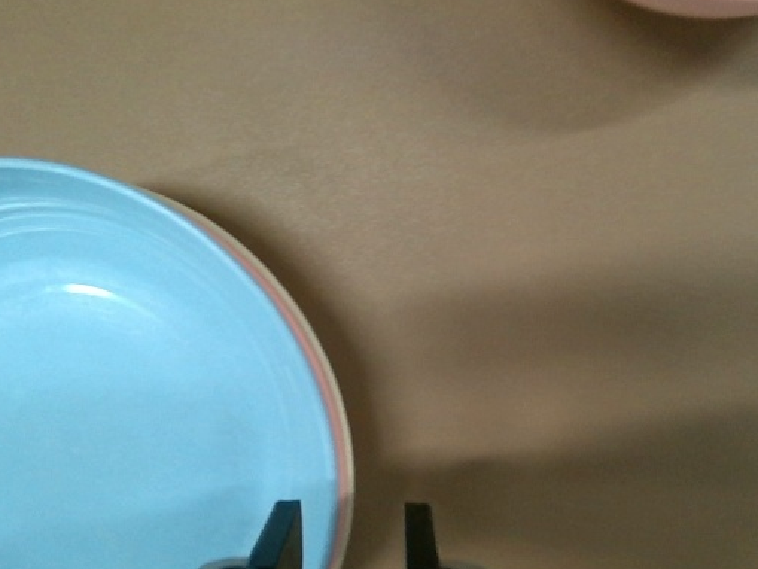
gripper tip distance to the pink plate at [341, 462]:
28 millimetres
